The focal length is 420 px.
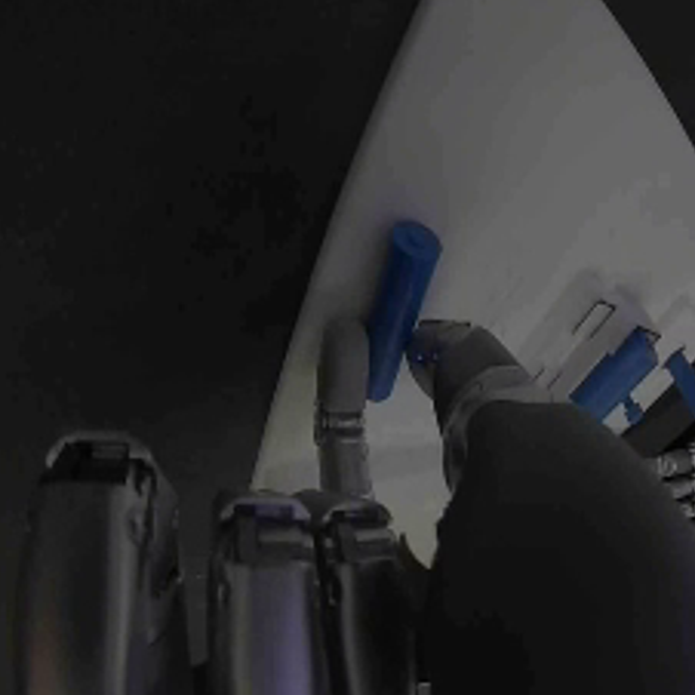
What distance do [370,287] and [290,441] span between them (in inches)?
2.44

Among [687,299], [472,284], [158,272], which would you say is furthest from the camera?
[687,299]

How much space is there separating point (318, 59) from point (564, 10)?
6.1 cm

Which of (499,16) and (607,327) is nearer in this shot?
(499,16)

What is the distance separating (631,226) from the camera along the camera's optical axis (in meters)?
0.146

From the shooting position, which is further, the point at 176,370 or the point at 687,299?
the point at 687,299

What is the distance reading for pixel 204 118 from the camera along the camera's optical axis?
0.083 m

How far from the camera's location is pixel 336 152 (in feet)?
0.322

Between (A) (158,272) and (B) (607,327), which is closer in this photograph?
(A) (158,272)

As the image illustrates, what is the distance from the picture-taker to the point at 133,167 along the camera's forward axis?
83 mm

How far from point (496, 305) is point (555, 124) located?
60 millimetres

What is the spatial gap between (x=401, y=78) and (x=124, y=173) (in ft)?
0.201

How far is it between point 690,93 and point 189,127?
0.527 ft

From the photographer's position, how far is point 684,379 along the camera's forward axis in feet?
0.767

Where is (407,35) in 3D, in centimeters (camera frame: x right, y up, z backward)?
(1.1, 5.5, -8.3)

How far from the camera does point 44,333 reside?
0.317 ft

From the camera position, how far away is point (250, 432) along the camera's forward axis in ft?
0.496

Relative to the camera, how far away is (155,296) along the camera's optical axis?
0.343ft

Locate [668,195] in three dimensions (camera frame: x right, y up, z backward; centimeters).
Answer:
(13.2, 5.9, -14.1)

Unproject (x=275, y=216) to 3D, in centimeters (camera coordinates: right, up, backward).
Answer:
(-1.8, 2.6, -10.3)

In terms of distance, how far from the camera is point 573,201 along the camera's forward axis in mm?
128

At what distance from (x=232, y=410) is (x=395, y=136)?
0.088 m

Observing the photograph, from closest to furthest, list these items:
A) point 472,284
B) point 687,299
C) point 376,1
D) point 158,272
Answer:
1. point 376,1
2. point 158,272
3. point 472,284
4. point 687,299
